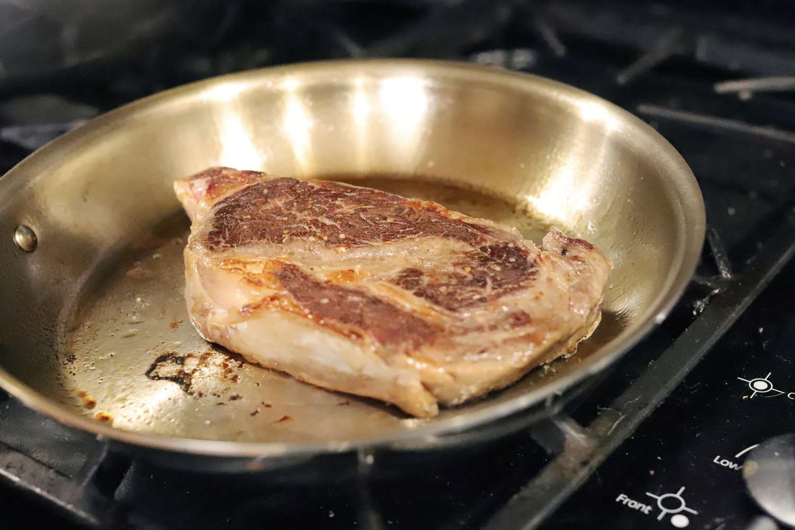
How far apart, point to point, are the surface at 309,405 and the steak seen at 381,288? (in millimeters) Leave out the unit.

52

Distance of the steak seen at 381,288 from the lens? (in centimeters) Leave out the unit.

42.7

